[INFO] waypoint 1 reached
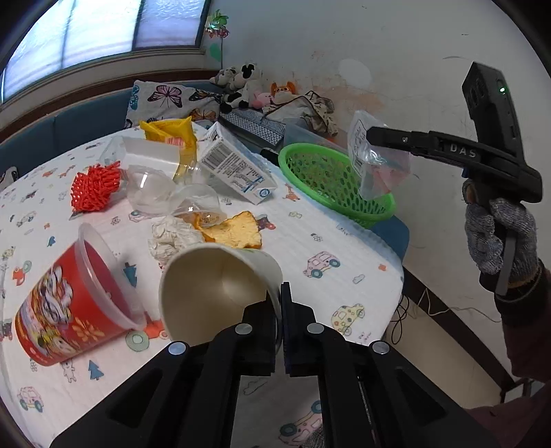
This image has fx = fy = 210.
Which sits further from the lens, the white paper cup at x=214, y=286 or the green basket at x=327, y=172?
green basket
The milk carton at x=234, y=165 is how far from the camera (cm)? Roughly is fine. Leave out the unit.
24
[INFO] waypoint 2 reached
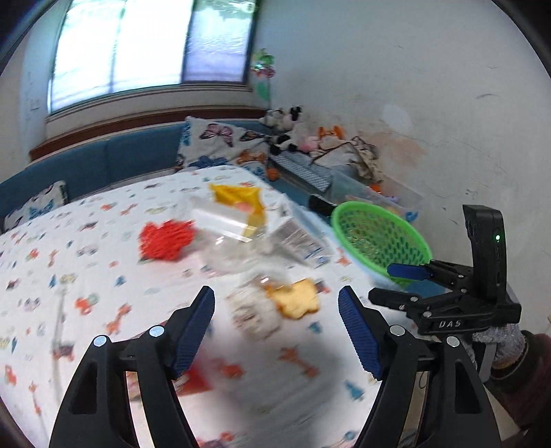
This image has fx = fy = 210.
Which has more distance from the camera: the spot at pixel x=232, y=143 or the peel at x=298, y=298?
spot at pixel x=232, y=143
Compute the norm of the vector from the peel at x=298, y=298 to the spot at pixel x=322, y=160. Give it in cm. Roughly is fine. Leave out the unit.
105
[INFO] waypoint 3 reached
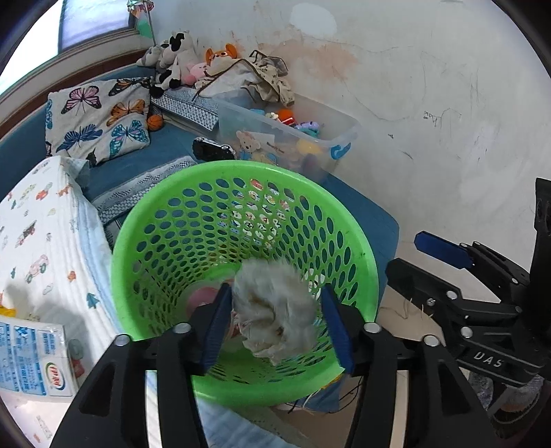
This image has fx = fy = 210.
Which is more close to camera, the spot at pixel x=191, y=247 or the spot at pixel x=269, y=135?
spot at pixel x=191, y=247
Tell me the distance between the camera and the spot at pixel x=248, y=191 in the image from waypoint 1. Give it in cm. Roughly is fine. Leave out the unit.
27
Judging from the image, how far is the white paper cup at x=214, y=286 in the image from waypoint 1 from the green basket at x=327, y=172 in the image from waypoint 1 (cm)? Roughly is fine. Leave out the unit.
48
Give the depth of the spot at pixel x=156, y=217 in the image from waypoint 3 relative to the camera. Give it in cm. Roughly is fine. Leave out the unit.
22
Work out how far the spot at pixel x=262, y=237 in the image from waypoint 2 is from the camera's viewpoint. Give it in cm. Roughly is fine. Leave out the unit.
31
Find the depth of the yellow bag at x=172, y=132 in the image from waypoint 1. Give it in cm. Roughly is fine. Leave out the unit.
23
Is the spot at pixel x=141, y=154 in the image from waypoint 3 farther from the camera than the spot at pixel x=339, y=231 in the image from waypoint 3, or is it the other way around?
spot at pixel x=141, y=154 in the image from waypoint 3
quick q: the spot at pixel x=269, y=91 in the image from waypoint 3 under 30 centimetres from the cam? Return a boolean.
False
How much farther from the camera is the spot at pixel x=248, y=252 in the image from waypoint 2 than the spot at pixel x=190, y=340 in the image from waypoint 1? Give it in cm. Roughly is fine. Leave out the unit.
22
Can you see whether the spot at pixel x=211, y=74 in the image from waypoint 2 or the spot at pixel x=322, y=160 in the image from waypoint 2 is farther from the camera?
spot at pixel x=211, y=74 in the image from waypoint 2
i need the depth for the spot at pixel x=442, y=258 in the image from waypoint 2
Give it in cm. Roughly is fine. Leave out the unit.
84
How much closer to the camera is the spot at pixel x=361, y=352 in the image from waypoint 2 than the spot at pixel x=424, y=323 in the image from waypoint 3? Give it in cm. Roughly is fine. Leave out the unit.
79
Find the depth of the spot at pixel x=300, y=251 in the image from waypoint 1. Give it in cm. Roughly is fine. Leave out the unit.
25
